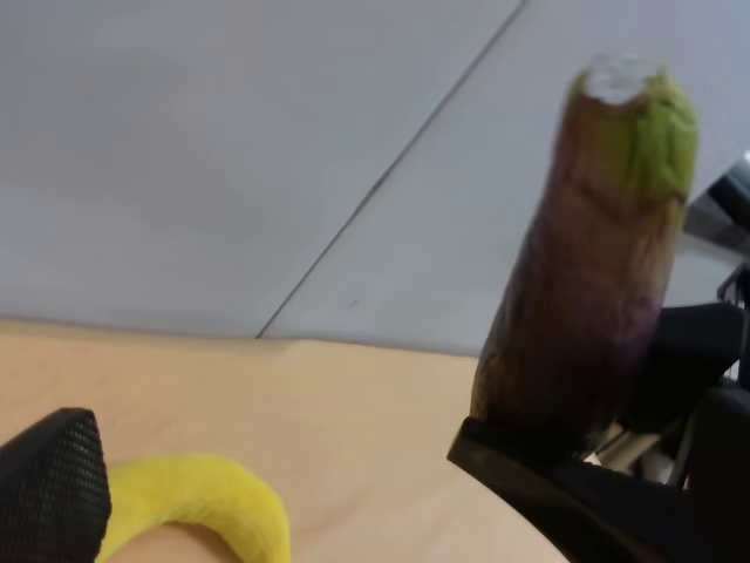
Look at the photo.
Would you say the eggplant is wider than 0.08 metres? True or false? false
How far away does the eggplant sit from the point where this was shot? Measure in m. 0.161 metres
